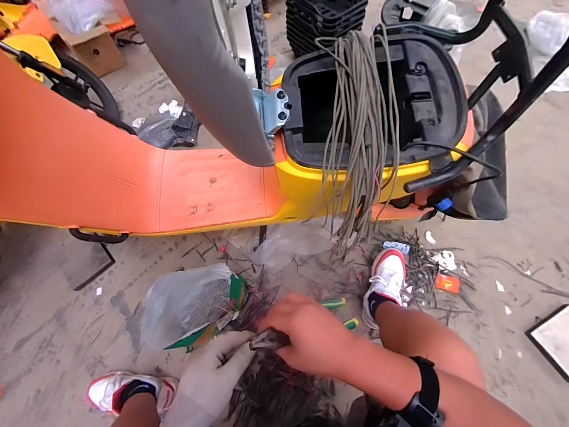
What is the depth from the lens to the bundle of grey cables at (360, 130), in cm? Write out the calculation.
Edge pixels: (348, 32), (345, 257)
True size parallel to the image plane ≈ 38.6 cm
Size in pixels = √((348 - 345)² + (257 - 32)²) = 225 px
Focal length ≈ 240 px
Distance from the camera = focal length × true size / size in pixels = 240 × 38.6 / 225 = 41.2 cm
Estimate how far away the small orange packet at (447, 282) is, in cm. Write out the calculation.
Edge pixels: (435, 280), (459, 287)
True size parallel to the image plane ≈ 9.2 cm
Size in pixels = √((459 - 435)² + (287 - 280)²) = 25 px
Distance from the camera = focal length × true size / size in pixels = 240 × 9.2 / 25 = 88.3 cm
